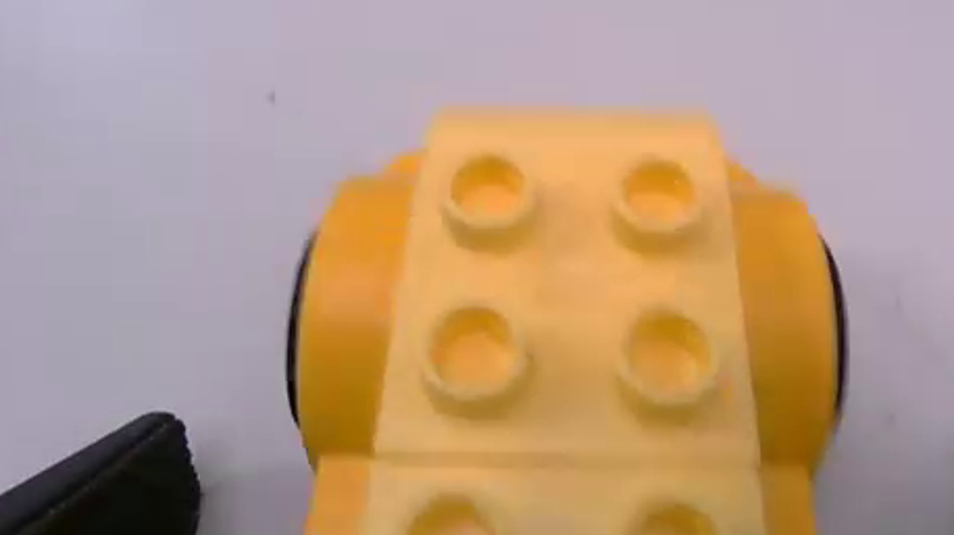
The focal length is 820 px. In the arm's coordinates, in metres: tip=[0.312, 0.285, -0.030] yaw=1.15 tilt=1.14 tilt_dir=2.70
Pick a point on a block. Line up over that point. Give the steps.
Block: pixel (567, 329)
Going straight down, the gripper lands at: (583, 456)
Error right in the image ≈ -0.002 m
Error up in the image ≈ 0.001 m
Image right, in the arm's axes = (cos(yaw), sin(yaw)) = (cos(1.15), sin(1.15)) = (0.408, 0.913)
Image up, in the arm's axes = (-sin(yaw), cos(yaw)) = (-0.913, 0.408)
Move = error right · image right + error up · image up = -0.002 · (0.408, 0.913) + 0.001 · (-0.913, 0.408) = (-0.002, -0.001) m
Goal = tip + move = (0.312, 0.285) + (-0.002, -0.001) = (0.310, 0.284) m
Length of the move = √((-0.002)² + (-0.001)²) = 0.002 m
Lined up already (within 0.02 m)? 0.002 < 0.02, so yes
